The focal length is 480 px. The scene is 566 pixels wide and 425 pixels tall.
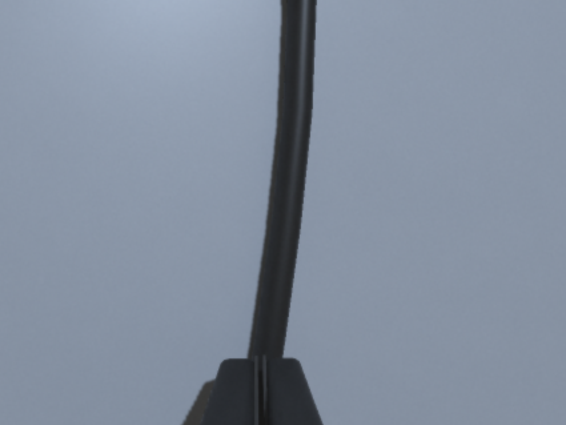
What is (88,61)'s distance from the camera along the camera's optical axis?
0.290ft

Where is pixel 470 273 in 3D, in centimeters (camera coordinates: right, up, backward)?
(4.5, -1.5, -12.0)

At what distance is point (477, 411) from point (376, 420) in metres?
0.03

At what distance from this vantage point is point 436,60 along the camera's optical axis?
11.7cm

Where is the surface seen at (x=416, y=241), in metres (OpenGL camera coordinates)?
(0.031, -0.007, -0.114)

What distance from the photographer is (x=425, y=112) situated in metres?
0.12

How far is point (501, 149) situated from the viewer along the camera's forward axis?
0.12m

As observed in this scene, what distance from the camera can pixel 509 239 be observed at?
4.88 inches

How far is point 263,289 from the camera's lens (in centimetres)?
9.7

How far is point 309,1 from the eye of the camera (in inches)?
3.88

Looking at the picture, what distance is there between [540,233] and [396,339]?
0.162 feet

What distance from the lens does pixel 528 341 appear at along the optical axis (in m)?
0.13

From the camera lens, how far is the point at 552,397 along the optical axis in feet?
0.42

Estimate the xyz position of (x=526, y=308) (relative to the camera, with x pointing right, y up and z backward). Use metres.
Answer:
(0.062, -0.024, -0.126)

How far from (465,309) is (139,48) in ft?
0.31

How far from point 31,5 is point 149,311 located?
61 mm
